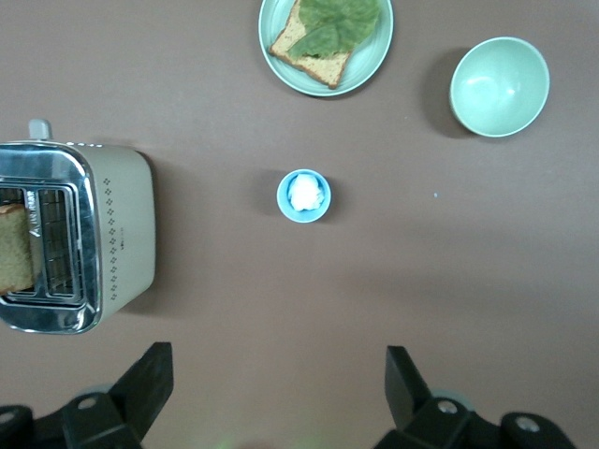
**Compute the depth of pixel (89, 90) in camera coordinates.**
That's 59 cm.

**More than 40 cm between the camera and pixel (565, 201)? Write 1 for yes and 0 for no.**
1

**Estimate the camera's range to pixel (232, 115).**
Somewhere near 59 cm.

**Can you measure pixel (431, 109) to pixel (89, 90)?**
Best guess: 56 cm.

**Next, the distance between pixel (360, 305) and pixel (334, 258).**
My estimate is 10 cm.

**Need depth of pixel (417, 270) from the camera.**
I'd say 61 cm.

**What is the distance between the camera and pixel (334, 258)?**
62 cm or so.

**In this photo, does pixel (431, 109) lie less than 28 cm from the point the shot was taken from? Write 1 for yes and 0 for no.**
0

